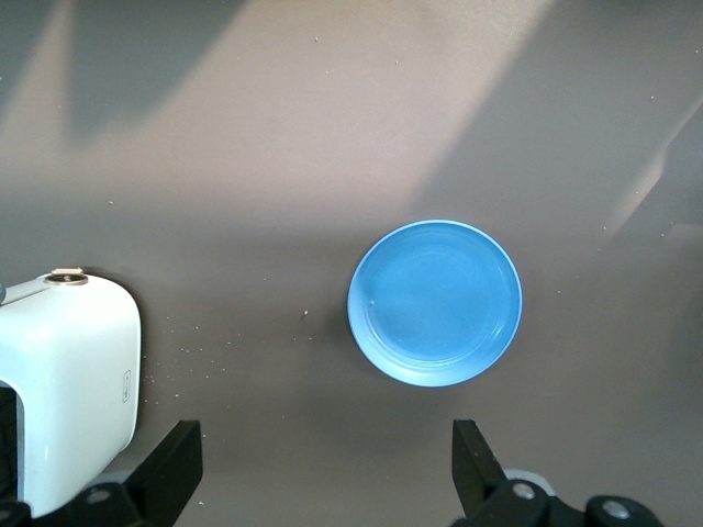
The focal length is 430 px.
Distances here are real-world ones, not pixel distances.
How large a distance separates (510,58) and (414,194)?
0.582ft

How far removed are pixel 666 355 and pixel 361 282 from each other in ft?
1.290

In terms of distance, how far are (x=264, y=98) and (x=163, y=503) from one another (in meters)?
0.430

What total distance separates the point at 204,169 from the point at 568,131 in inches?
16.18

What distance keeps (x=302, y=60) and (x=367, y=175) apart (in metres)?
0.140

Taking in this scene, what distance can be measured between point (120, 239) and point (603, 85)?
0.574 metres

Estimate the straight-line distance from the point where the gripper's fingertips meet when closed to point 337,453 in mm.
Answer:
427

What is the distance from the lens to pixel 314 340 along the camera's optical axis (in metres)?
0.521

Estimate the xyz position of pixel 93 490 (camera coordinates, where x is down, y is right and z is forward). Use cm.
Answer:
(5.5, -6.4, 10.4)

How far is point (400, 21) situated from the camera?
1.479 feet

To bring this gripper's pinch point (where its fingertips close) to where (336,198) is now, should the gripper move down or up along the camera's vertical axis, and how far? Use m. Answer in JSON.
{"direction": "up", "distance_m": 0.142}

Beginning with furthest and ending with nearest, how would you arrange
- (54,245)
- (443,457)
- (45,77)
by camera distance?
(443,457), (54,245), (45,77)

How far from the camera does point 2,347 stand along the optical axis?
34.7 centimetres

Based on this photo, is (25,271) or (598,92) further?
(25,271)

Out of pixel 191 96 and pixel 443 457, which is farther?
pixel 443 457

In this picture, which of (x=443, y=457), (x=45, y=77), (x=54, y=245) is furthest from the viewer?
(x=443, y=457)

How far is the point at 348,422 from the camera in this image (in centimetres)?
54.2

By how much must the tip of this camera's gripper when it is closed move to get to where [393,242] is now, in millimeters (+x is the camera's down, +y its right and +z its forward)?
(-92, 54, 319)

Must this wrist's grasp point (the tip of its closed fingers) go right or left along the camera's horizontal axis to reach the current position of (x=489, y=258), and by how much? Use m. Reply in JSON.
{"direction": "right", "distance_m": 0.164}

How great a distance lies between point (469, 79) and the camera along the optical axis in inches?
18.22

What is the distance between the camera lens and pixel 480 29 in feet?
1.485

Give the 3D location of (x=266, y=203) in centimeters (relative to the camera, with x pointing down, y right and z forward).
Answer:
(-7.4, -10.1, 48.8)

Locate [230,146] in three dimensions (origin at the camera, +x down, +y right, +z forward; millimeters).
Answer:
(-136, -140, 475)

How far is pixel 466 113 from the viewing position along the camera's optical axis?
0.470m

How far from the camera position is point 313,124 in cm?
47.1

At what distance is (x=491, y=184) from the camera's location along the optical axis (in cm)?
48.5

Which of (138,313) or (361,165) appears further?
(138,313)
